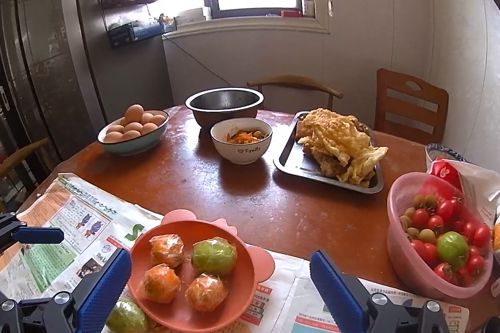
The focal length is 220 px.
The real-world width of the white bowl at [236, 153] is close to 9.8 centimeters.
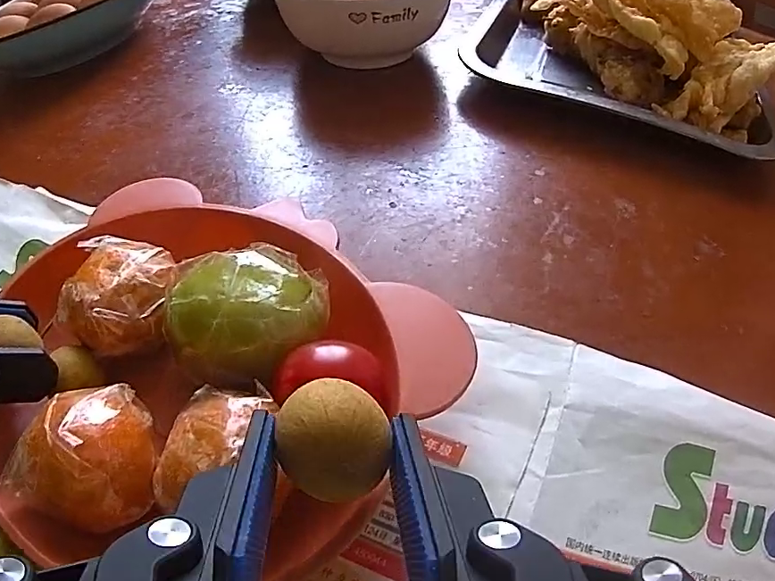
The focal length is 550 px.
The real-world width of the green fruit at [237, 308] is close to 4.5 centimeters.
